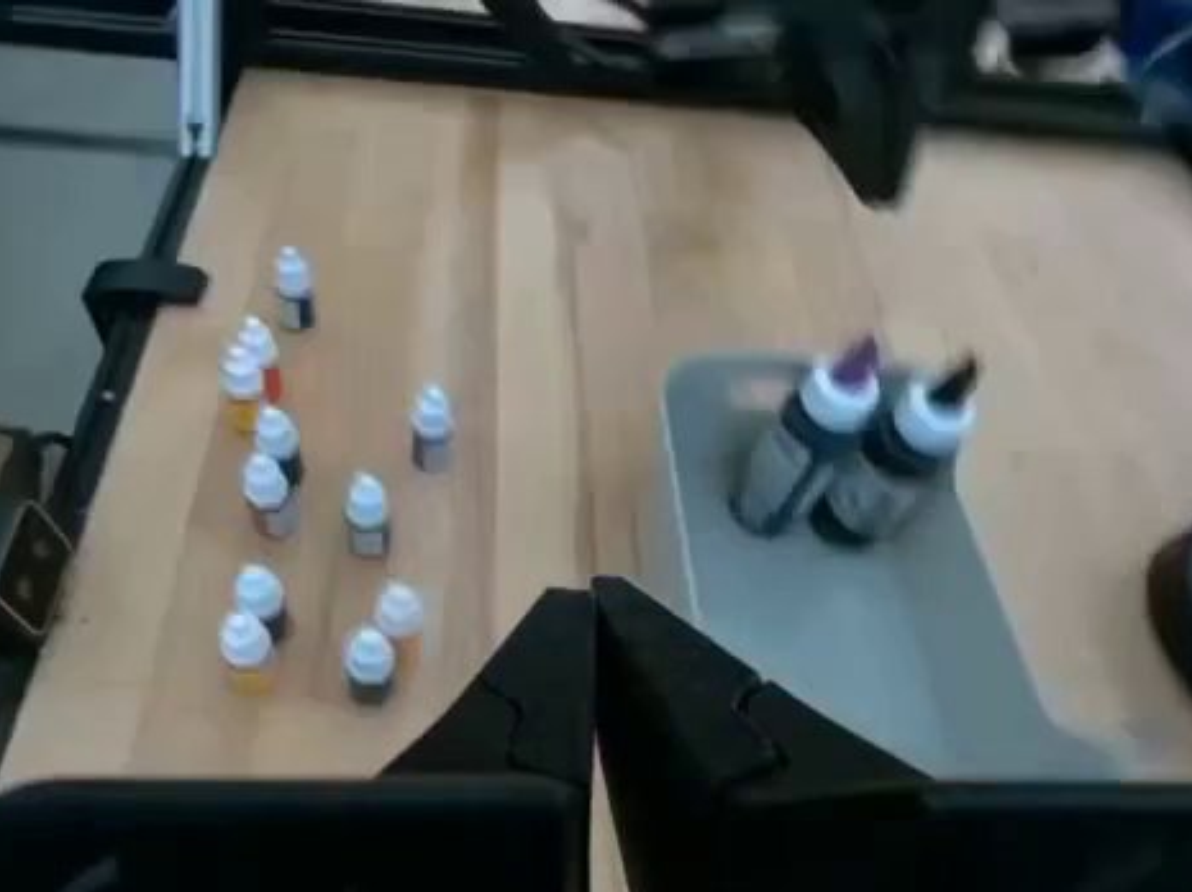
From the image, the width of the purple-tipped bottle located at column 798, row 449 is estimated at 32 mm.
